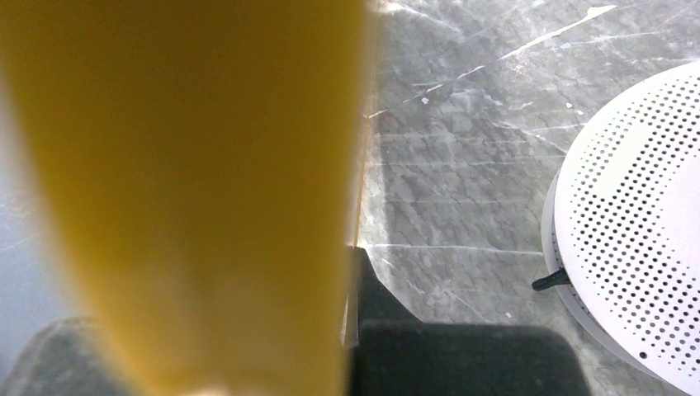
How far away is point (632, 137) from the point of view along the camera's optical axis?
218 millimetres

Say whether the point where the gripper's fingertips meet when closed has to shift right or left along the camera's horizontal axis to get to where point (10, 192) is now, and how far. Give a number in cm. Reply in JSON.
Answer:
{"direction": "left", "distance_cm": 52.1}

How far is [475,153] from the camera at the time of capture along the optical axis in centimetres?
31.5

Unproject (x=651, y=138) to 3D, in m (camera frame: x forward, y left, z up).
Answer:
(0.215, -0.179, 0.035)

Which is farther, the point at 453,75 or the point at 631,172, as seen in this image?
the point at 453,75

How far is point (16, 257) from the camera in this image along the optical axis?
49.7 cm

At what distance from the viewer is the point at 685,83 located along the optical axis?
0.707 feet

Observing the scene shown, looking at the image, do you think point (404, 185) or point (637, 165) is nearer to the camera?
point (637, 165)

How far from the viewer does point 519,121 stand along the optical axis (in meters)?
0.309

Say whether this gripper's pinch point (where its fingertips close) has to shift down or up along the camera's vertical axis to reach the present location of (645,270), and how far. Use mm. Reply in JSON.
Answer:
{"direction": "down", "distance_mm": 23}

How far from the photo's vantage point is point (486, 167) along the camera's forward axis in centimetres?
30.9

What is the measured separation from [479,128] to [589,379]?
0.209m

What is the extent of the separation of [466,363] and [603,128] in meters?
0.249

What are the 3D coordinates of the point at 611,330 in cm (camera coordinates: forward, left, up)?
(19.9, -14.3, -7.5)

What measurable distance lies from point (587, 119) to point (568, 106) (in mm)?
19

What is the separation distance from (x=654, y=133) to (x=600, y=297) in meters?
0.106

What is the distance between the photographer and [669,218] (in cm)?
20.2

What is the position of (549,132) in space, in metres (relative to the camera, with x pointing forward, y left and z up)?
(0.298, -0.162, 0.054)

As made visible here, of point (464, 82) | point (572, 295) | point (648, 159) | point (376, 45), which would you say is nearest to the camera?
point (648, 159)

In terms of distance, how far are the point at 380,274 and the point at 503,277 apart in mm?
101

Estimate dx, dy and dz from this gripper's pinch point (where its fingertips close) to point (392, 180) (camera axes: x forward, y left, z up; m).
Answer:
(0.186, -0.039, 0.034)

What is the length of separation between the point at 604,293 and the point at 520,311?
0.259ft

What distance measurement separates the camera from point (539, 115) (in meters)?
0.304

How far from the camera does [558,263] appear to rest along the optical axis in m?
0.267

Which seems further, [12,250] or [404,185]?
[12,250]

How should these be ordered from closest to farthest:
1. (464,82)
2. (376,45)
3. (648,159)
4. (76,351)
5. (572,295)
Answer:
(76,351) → (648,159) → (572,295) → (464,82) → (376,45)

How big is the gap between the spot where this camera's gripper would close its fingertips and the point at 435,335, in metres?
0.116
